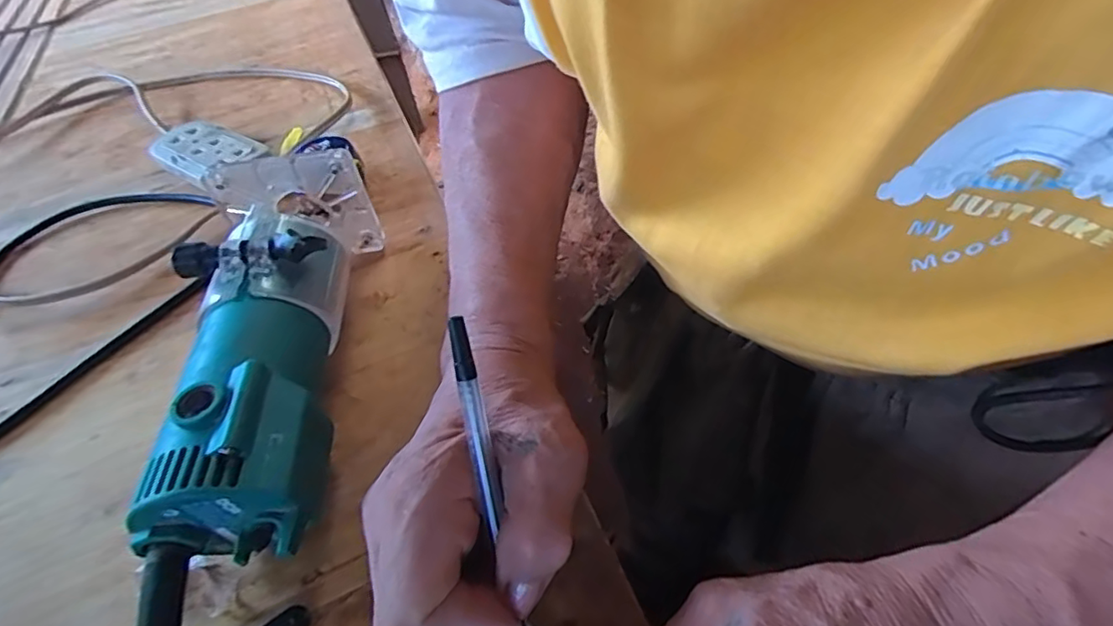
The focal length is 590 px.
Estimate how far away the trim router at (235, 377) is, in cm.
32.5
